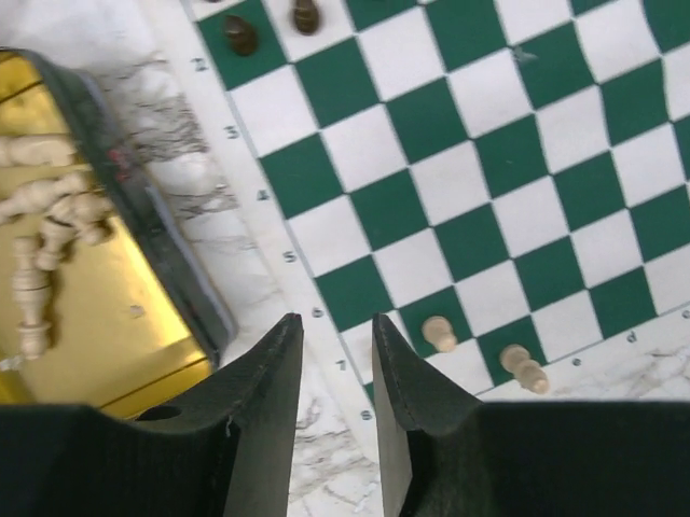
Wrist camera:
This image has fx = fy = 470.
> Give the 3D distance separating pixel <262, 262> and pixel <55, 399>.
approx 14.9 centimetres
> For this image, determine the depth of pixel <19, 262>.
Approximately 24.9 centimetres.
> Could you tell me how far apart pixel <314, 320> and pixel <357, 55> really are?
My estimate is 14.8 centimetres.
> What's the camera's distance to pixel <674, 344>?
Roughly 28.8 centimetres.
> Give the depth of pixel <316, 85> relative to the camera.
24.7 centimetres from the camera.
> I want to know how far pixel <316, 85> is from pixel <674, 344>.
27.1 centimetres
> In this picture, how far from the camera is pixel <55, 399>?
That's 27.9 centimetres.
